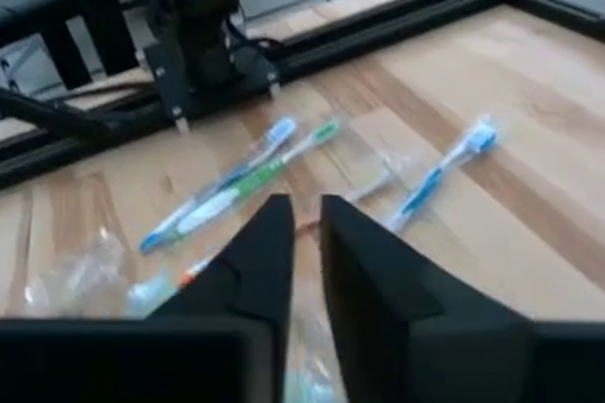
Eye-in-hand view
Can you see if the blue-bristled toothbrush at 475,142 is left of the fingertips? No.
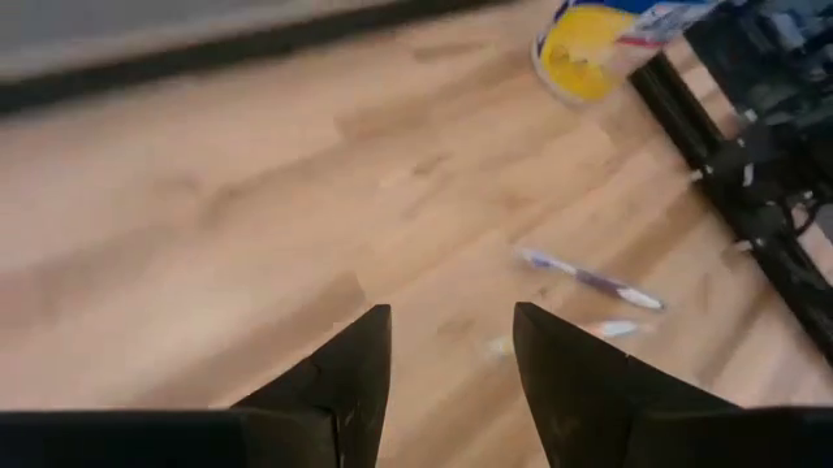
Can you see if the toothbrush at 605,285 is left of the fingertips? No.
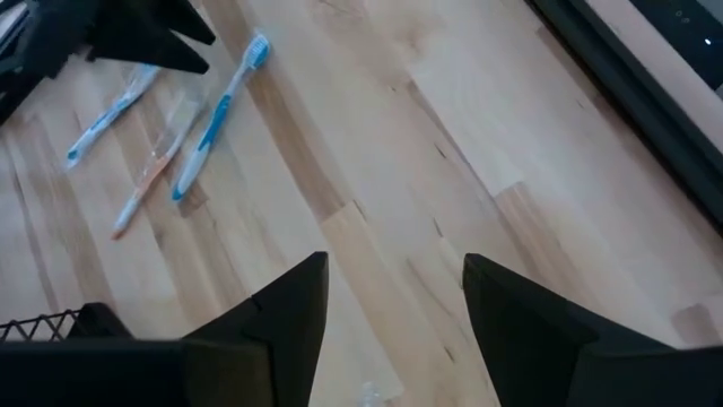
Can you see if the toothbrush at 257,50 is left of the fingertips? Yes.
